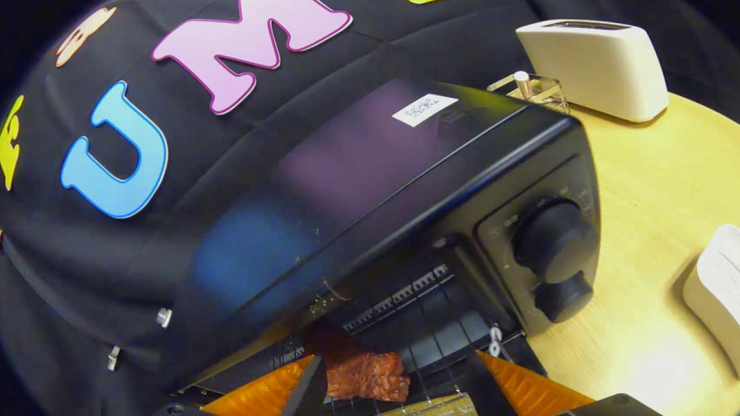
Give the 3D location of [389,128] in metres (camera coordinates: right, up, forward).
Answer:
(0.010, 0.052, 0.157)

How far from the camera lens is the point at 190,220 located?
572 millimetres

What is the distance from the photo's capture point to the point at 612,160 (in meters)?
0.246

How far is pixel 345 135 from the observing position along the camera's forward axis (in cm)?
19.4

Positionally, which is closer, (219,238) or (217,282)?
(217,282)

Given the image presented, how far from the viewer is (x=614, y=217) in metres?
0.204

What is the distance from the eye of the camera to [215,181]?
21.86 inches

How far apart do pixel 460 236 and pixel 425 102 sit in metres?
0.107

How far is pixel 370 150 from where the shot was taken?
0.492 ft

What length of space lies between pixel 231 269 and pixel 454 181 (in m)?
0.147

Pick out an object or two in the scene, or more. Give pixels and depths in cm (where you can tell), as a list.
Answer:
- white toaster [597, 67]
- wire rack [426, 338]
- black toaster oven [383, 172]: 12.5 cm
- small clear holder [533, 89]
- table [653, 172]

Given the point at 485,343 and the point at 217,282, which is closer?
the point at 217,282

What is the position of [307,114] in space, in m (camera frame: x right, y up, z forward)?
(-0.128, 0.219, 0.545)

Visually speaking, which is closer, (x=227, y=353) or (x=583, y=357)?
(x=227, y=353)

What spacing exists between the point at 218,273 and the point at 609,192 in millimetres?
368

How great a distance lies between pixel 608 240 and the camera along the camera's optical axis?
0.195 metres

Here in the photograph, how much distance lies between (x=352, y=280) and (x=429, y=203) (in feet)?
0.131

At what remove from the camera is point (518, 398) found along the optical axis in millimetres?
74
